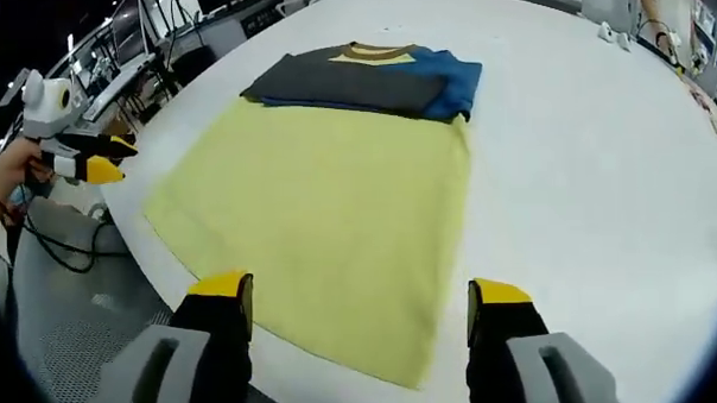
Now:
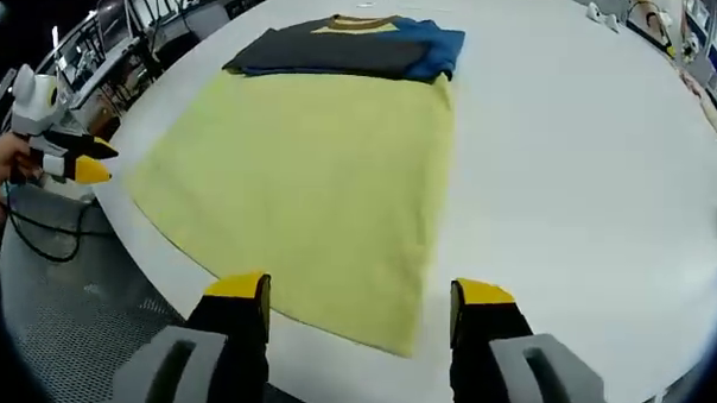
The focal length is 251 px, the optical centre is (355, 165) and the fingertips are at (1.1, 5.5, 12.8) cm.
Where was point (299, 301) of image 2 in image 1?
[315, 336]
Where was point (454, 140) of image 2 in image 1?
[469, 186]
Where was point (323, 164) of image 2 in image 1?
[341, 207]
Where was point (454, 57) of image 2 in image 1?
[471, 94]
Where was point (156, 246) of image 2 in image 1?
[172, 272]
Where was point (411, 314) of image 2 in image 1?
[423, 351]
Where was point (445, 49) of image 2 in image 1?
[462, 84]
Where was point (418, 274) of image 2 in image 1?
[431, 313]
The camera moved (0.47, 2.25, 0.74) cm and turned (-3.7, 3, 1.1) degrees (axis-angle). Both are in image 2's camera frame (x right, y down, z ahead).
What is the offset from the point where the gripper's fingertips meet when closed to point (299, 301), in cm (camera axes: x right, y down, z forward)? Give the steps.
In image 1: (315, 336)
Lens distortion: too large to triangulate
Depth by eye ~ 13.5 cm
Right of the camera ~ -3.4 cm
Down from the camera ~ 8.3 cm
From the fingertips = (right, down, depth) - fingertips = (-3.4, 8.3, 13.5) - (1.1, 5.5, 12.8) = (-4.5, 2.8, 0.7) cm
Is that point where the fingertips would close? no
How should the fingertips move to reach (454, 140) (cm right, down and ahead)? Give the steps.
In image 1: (469, 186)
Lens distortion: too large to triangulate
Depth by eye ~ 19.3 cm
Right of the camera ~ 8.0 cm
Down from the camera ~ -2.0 cm
From the fingertips = (right, down, depth) - fingertips = (8.0, -2.0, 19.3) - (1.1, 5.5, 12.8) = (6.9, -7.5, 6.5) cm
Is that point where the fingertips would close? no
